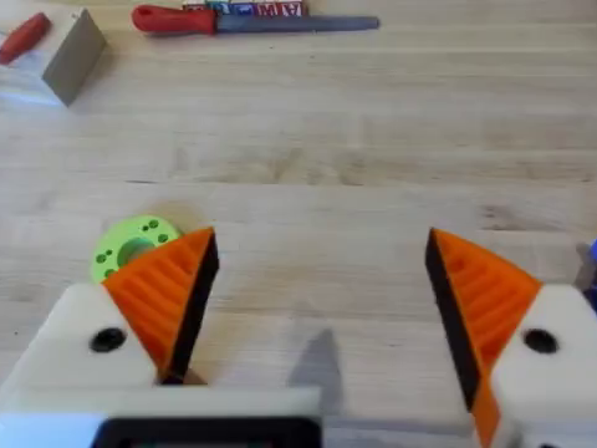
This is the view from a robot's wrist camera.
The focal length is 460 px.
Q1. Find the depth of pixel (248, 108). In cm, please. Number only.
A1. 52.4

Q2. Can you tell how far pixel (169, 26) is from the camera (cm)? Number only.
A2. 57.3

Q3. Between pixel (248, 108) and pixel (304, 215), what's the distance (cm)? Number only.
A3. 15.4

